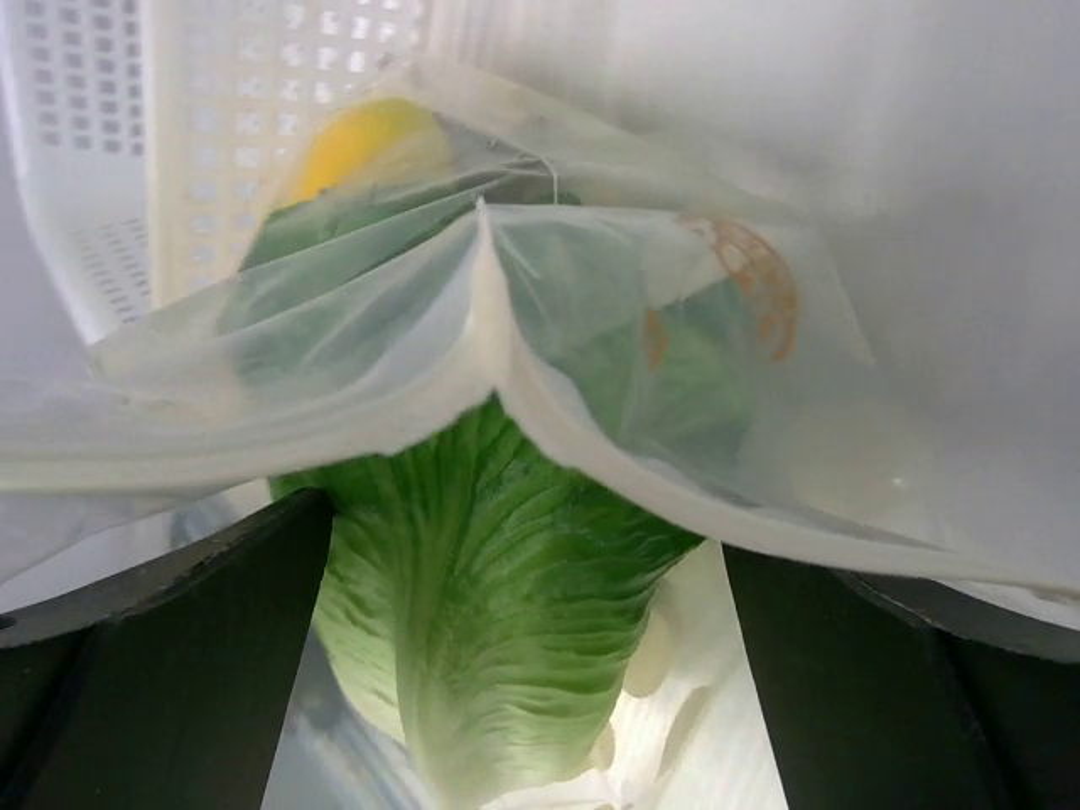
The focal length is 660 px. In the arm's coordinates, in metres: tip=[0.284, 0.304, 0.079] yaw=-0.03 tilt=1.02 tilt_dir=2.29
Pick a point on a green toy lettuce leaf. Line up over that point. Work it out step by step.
Green toy lettuce leaf: pixel (473, 675)
Going straight down, the gripper lands at: (523, 500)
Error right in the picture: about 0.013 m, after correcting for the viewing angle (in raw pixels, the point is left of the landing spot)
Error up in the picture: about -0.028 m
Picture right, in the arm's axes = (cos(yaw), sin(yaw)) = (cos(-0.03), sin(-0.03)) = (1.000, -0.030)
Picture up, in the arm's axes = (-sin(yaw), cos(yaw)) = (0.030, 1.000)
Move = error right * picture right + error up * picture up = 0.013 * (1.000, -0.030) + (-0.028) * (0.030, 1.000) = (0.012, -0.028) m
Target = tip + move = (0.284, 0.304) + (0.012, -0.028) = (0.296, 0.276) m
Distance to move = sqrt(0.012^2 + (-0.028)^2) = 0.030 m
Lined up already (within 0.02 m)? 0.030 >= 0.02, so no
